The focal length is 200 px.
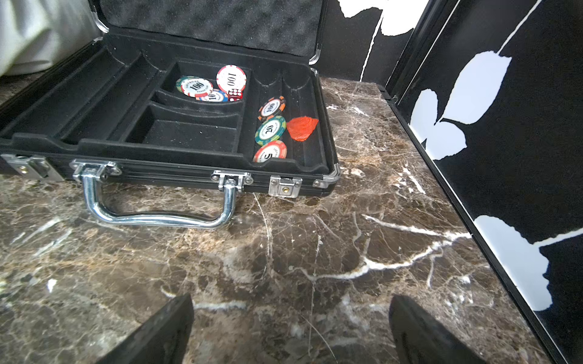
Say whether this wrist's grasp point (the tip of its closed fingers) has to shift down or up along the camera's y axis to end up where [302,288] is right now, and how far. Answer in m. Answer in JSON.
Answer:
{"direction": "down", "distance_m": 0.023}

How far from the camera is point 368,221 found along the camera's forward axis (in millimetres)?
205

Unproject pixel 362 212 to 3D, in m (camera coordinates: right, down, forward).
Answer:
(0.076, 0.025, 0.210)

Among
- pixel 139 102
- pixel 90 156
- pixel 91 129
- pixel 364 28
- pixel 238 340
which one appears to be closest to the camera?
pixel 238 340

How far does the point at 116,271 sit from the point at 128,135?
0.367ft

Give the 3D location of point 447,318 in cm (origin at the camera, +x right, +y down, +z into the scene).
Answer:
(12.7, 9.8, 16.3)

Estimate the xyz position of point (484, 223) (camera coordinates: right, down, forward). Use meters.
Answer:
(0.269, 0.046, 0.279)

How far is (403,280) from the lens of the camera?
17.5 cm

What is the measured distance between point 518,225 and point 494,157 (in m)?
0.08

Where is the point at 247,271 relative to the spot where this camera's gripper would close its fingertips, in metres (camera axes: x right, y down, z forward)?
(-0.033, 0.011, 0.066)

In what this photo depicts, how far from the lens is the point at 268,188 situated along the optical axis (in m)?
0.19

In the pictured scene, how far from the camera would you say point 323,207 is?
0.21m

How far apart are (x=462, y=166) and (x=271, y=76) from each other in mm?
316

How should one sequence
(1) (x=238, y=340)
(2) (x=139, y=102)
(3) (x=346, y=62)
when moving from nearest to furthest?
(1) (x=238, y=340) < (2) (x=139, y=102) < (3) (x=346, y=62)

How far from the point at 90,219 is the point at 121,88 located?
0.509 ft

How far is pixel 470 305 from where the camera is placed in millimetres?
172

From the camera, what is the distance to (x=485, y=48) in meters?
0.28

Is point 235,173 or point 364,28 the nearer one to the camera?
point 235,173

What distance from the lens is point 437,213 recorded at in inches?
8.86

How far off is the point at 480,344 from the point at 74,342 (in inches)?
10.98

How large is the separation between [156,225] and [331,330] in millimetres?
158

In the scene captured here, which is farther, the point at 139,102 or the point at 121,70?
the point at 121,70

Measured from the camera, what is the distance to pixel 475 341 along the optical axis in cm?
15.6

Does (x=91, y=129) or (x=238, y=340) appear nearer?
(x=238, y=340)

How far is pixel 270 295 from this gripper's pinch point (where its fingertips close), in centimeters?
6.5

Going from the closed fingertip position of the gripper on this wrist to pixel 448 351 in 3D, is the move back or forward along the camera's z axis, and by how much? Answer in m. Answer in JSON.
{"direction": "back", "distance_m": 0.034}

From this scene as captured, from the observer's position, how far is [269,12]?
0.905 feet
